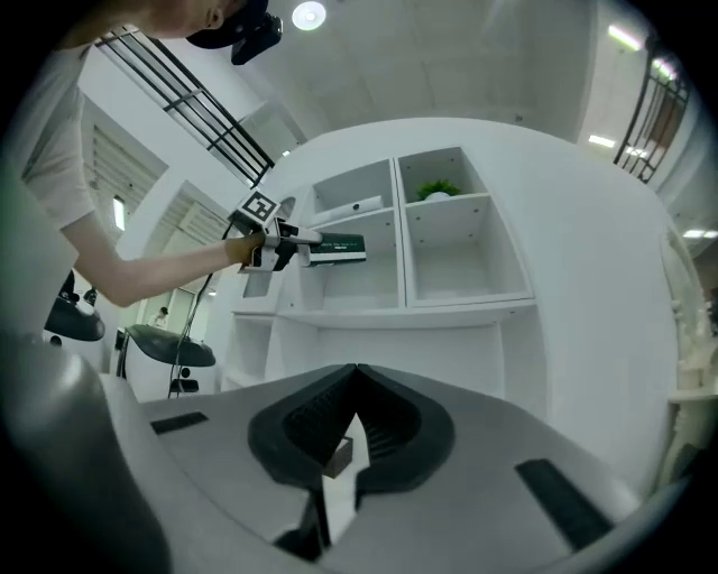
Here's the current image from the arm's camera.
Operator: Out of the spot at [469, 239] and the spot at [496, 394], which is closer in?
Robot: The spot at [496, 394].
Operator: What's the range from the camera to the green plant near [440, 188]? Round it.
Robot: Approx. 51 cm.
Operator: Pick the farther one: the spot at [278, 304] or the spot at [386, 191].
Robot: The spot at [386, 191].
Operator: Is the spot at [430, 271] nearer than 45 cm to the camera or not?
Robot: No.
Operator: please estimate depth for the spot at [338, 213]
Round it.
Robot: Approx. 57 cm.
